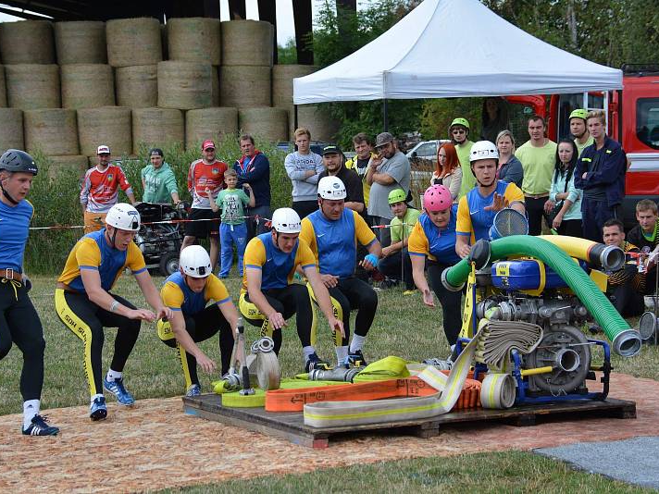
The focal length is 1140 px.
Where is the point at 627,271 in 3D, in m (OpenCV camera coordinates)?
(3.09, 0.25, 11.81)

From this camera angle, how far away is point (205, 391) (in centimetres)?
947

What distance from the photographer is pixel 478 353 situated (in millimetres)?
7664

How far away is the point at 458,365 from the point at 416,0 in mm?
29578

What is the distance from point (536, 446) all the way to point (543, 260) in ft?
4.28

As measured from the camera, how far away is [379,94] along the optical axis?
47.8 ft

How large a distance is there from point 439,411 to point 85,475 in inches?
90.6

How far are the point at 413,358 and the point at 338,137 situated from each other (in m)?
19.2

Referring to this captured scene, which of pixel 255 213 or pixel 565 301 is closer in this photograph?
pixel 565 301

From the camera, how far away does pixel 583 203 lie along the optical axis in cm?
1274

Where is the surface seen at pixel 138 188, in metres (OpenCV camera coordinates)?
(-3.20, -0.99, 19.21)

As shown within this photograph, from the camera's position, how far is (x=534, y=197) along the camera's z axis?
1367 cm

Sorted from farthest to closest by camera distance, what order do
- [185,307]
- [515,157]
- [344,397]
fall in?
1. [515,157]
2. [185,307]
3. [344,397]

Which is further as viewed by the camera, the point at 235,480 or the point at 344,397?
the point at 344,397

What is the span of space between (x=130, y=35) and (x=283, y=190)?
6186 millimetres

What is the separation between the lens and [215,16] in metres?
29.0

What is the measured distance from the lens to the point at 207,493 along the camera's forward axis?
5.92 meters

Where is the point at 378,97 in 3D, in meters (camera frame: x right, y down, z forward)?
(0.62, -1.90, 14.49)

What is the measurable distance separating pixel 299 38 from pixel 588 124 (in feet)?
69.0

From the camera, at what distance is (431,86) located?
14610mm

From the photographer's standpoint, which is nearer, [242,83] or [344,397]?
[344,397]

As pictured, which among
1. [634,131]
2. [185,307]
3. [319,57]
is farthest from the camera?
[319,57]

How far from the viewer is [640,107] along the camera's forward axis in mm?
16493
